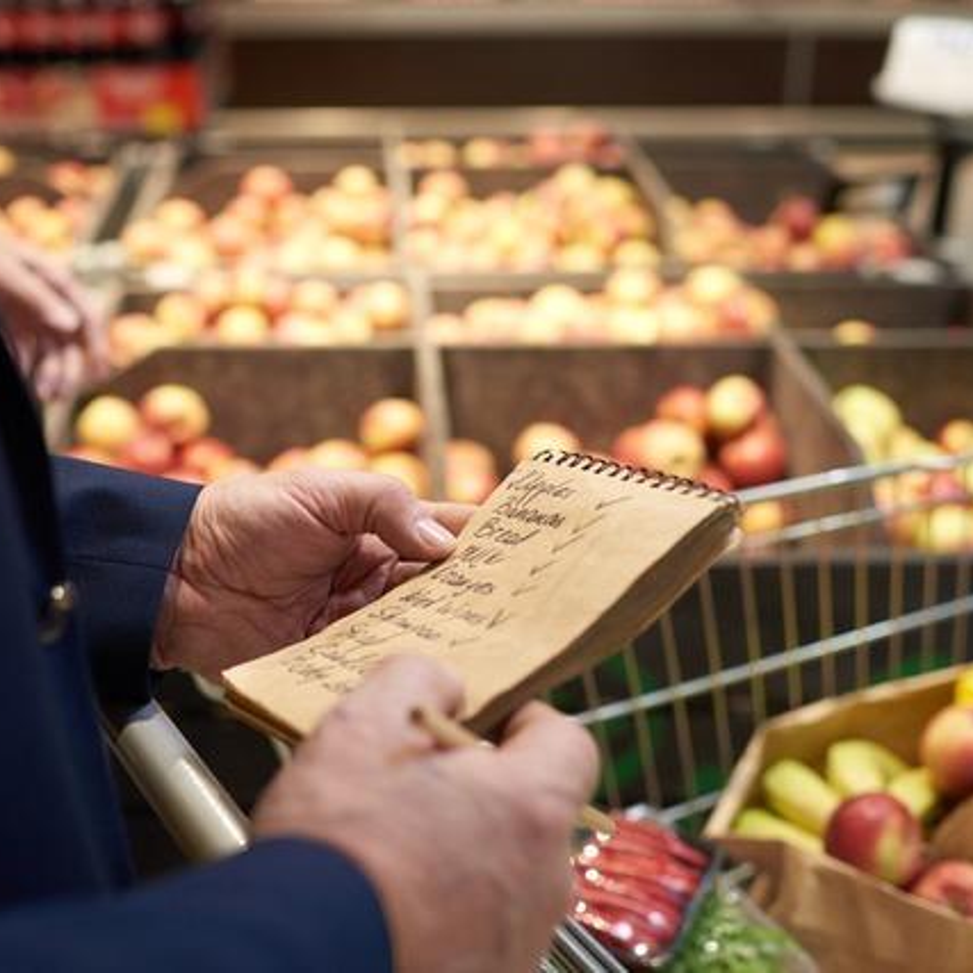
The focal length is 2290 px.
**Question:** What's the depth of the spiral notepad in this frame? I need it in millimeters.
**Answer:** 896 mm

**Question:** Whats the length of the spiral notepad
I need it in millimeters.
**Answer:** 206 mm

